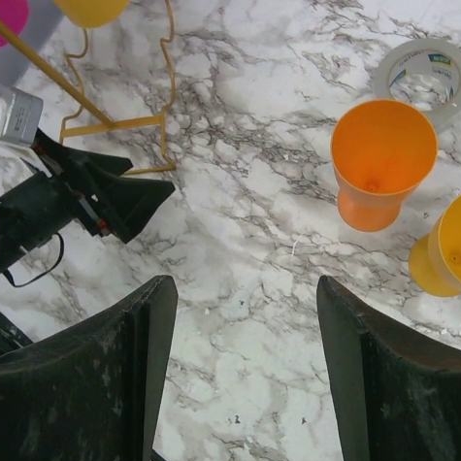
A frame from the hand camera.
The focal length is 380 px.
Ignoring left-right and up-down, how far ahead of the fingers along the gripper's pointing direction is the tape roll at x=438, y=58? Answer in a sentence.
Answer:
The tape roll at x=438, y=58 lies ahead of the gripper tips, along the gripper axis, by 36.4 centimetres.
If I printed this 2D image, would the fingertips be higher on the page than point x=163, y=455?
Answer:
Yes.
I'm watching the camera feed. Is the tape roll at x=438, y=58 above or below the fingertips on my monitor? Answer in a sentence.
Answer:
The tape roll at x=438, y=58 appears above the fingertips in the image.
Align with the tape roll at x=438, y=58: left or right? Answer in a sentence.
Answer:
For alignment with the tape roll at x=438, y=58, the direction of travel is right.
